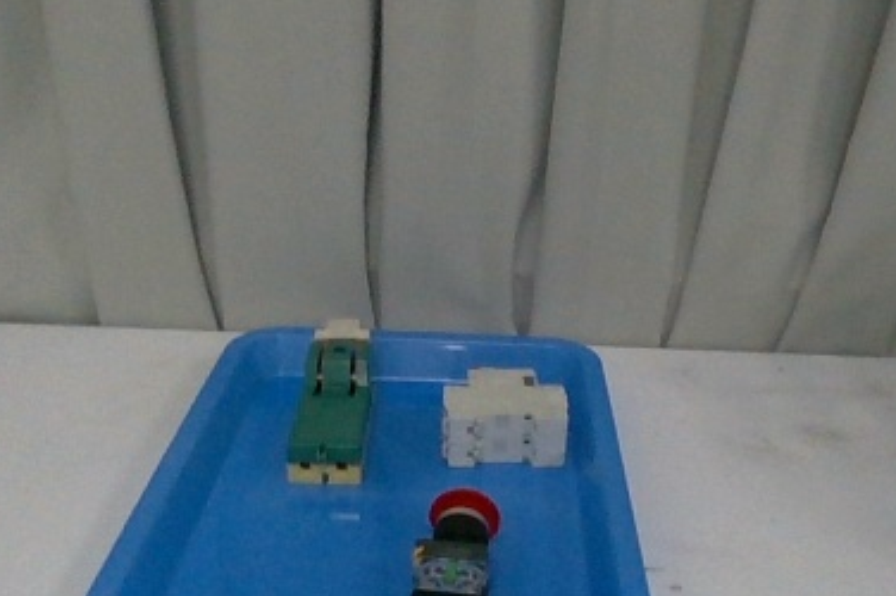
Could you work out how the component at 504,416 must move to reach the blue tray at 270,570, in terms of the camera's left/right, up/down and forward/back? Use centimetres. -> left: 12.7 cm / down: 8.3 cm / back: 7.2 cm
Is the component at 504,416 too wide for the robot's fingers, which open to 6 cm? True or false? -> true
